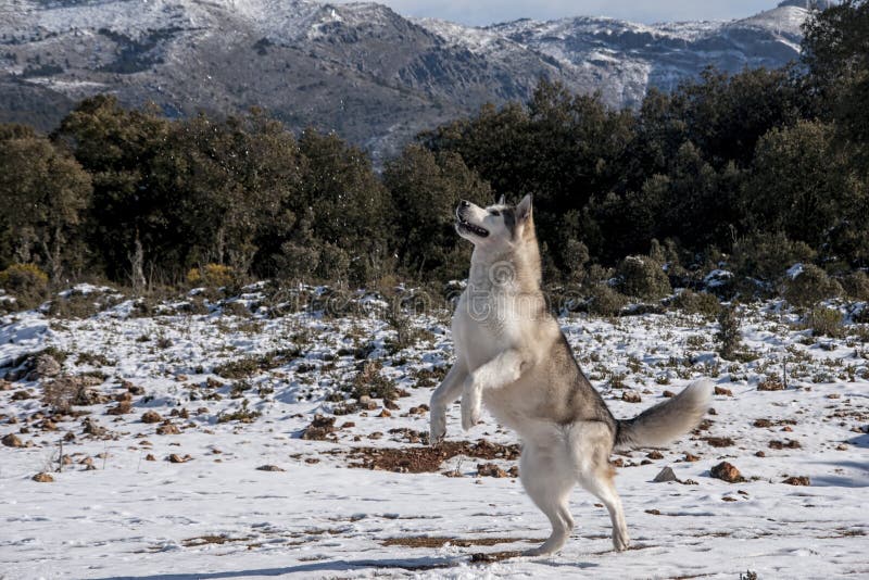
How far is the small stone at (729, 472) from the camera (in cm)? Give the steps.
Opposite edges: (710, 469), (745, 479)
Actual size: about 36.0 cm
Size in the image = sqrt((745 - 710)^2 + (479 - 469)^2) = 36 px
Focal length: about 720 px
Distance from the camera = focal length * actual size / size in the image = 720 * 36.0 / 36 = 720.0 cm
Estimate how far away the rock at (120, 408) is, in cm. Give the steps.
Opposite edges: (106, 410), (132, 406)
Actual size: about 36.4 cm
Size in the image = sqrt((132 - 106)^2 + (410 - 406)^2) = 26 px
Distance from the camera = focal length * actual size / size in the image = 720 * 36.4 / 26 = 1008.0 cm
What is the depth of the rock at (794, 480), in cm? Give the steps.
Opposite edges: (782, 481), (810, 481)
Actual size: about 26.5 cm
Size in the image = 810 - 782 = 28 px
Distance from the camera = focal length * actual size / size in the image = 720 * 26.5 / 28 = 681.4 cm
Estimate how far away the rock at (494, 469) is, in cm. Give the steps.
Opposite edges: (476, 469), (507, 472)
Actual size: about 33.1 cm
Size in the image = sqrt((507 - 476)^2 + (472 - 469)^2) = 31 px
Distance from the camera = focal length * actual size / size in the image = 720 * 33.1 / 31 = 768.8 cm
